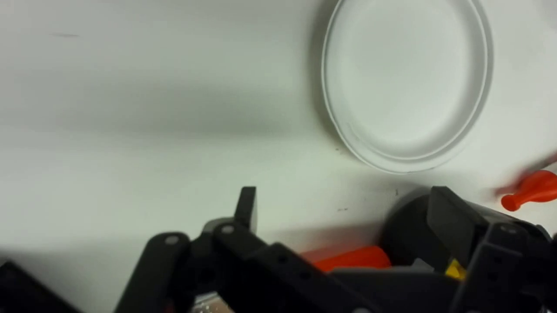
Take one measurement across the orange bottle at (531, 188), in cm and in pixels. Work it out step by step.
Real span ≈ 2.7 cm
Edges: (526, 177), (537, 201)
Apparent span = √((537 - 526)² + (201 - 177)²) = 26 px
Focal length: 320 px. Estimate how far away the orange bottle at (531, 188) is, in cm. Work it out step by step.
Distance = focal length · real span / apparent span = 320 · 2.7 / 26 = 33.2 cm
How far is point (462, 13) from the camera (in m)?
0.28
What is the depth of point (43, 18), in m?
0.19
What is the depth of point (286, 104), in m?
0.25
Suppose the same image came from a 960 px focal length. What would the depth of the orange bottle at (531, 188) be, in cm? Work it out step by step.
Distance = focal length · real span / apparent span = 960 · 2.7 / 26 = 99.7 cm
